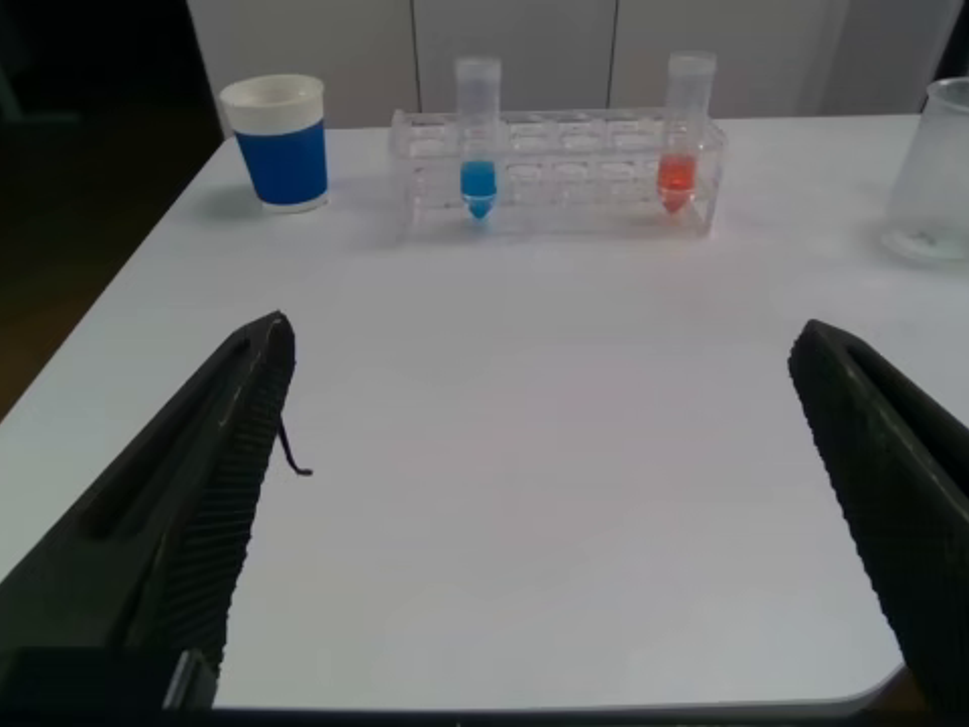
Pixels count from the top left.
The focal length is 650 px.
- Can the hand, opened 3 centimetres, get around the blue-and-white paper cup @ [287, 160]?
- No.
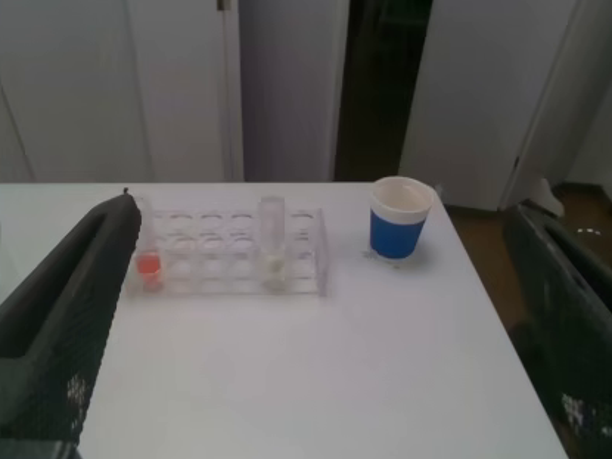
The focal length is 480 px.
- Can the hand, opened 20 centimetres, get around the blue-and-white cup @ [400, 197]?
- Yes.
